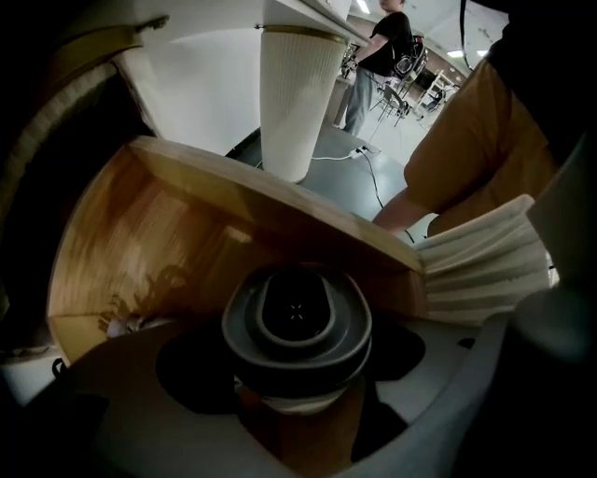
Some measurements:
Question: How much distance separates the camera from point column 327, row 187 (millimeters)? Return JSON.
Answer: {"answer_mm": 760}

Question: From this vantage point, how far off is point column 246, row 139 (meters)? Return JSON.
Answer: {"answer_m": 0.773}

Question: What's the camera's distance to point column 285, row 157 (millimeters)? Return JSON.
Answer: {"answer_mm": 537}

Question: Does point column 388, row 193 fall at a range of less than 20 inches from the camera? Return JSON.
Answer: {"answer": false}

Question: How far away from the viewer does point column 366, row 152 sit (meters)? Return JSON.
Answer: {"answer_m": 0.927}

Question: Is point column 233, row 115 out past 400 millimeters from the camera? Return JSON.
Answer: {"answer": true}

